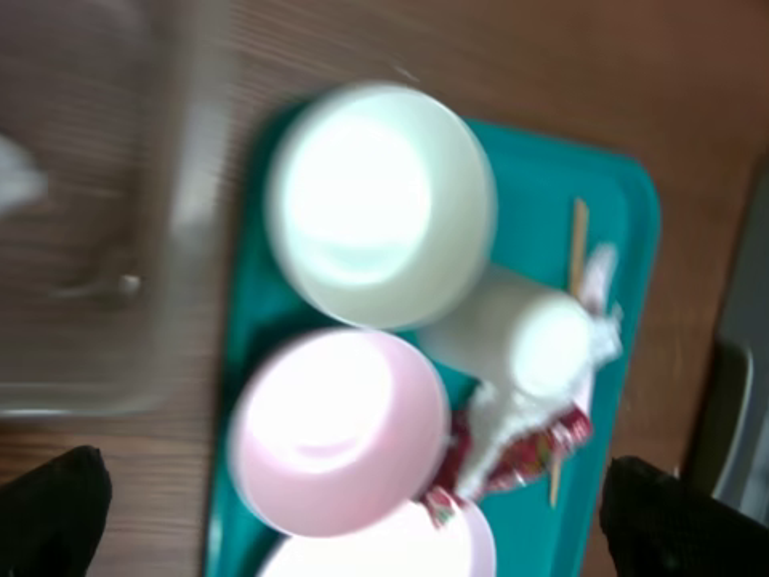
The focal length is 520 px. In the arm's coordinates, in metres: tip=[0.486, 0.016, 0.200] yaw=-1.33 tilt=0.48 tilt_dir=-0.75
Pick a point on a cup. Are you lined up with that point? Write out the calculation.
Cup: at (340, 423)
Where the gripper would land: (202, 282)
Error right in the picture ≈ 0.076 m
Error up in the picture ≈ -0.092 m
Picture right, in the arm's axes = (cos(yaw), sin(yaw)) = (cos(-1.33), sin(-1.33)) = (0.238, -0.971)
Picture up, in the arm's axes = (-sin(yaw), cos(yaw)) = (0.971, 0.238)
Move = error right × picture right + error up × picture up = 0.076 × (0.238, -0.971) + (-0.092) × (0.971, 0.238) = (-0.071, -0.096) m
New position = tip + move = (0.486, 0.016) + (-0.071, -0.096) = (0.415, -0.080) m
Distance to move = √((-0.071)² + (-0.096)²) = 0.119 m
Lined up (within 0.02 m)? 0.119 ≥ 0.02, so no
